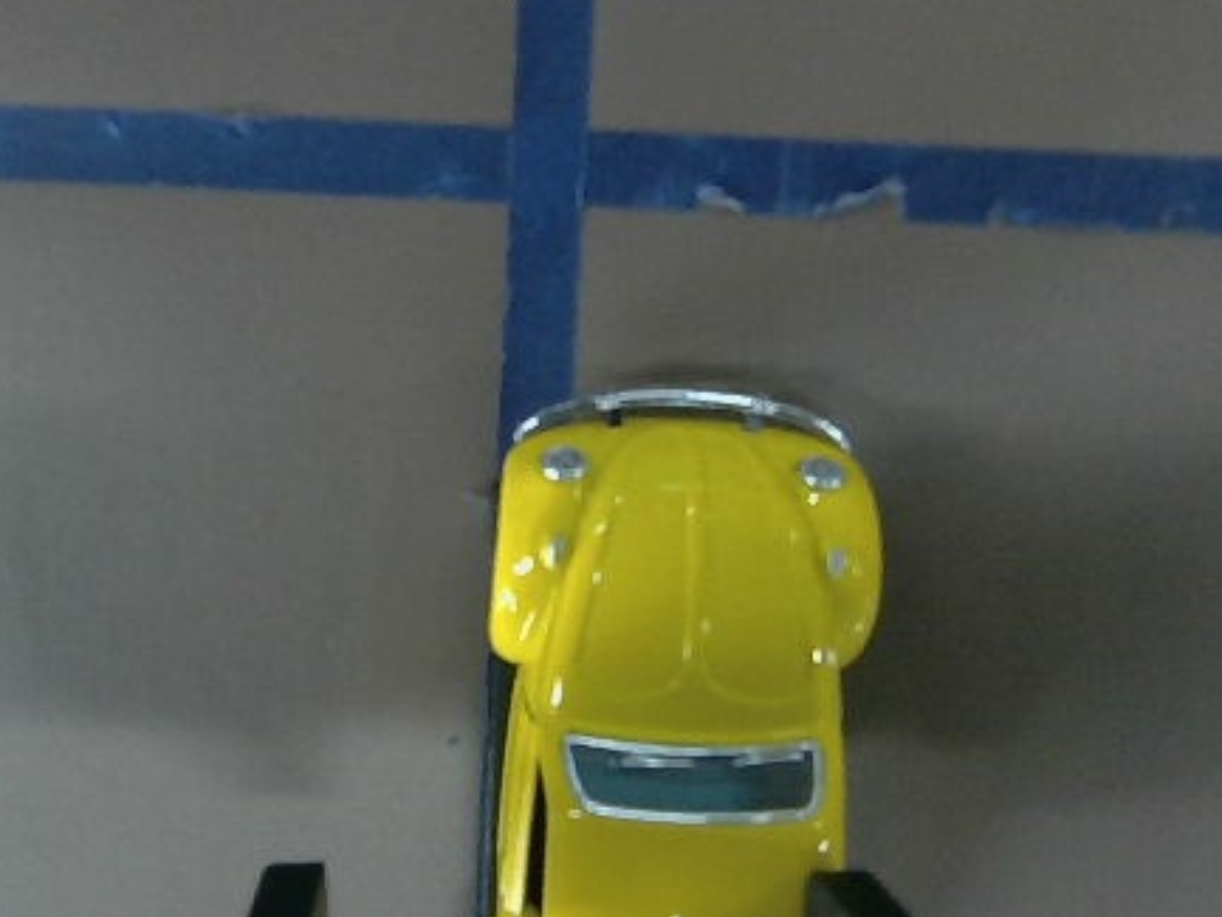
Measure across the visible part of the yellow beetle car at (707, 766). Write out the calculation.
True size ≈ 4.1 cm
Edges: (502, 758), (843, 772)
Size in pixels = sqrt((843 - 502)^2 + (772 - 758)^2) = 341 px
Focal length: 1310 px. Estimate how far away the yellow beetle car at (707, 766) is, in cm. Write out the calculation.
Distance from the camera = focal length * true size / size in pixels = 1310 * 4.1 / 341 = 15.8 cm
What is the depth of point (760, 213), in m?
0.171
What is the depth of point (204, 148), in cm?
17.3
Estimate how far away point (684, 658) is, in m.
0.147
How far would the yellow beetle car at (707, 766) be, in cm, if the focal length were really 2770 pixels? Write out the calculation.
Distance from the camera = focal length * true size / size in pixels = 2770 * 4.1 / 341 = 33.3 cm
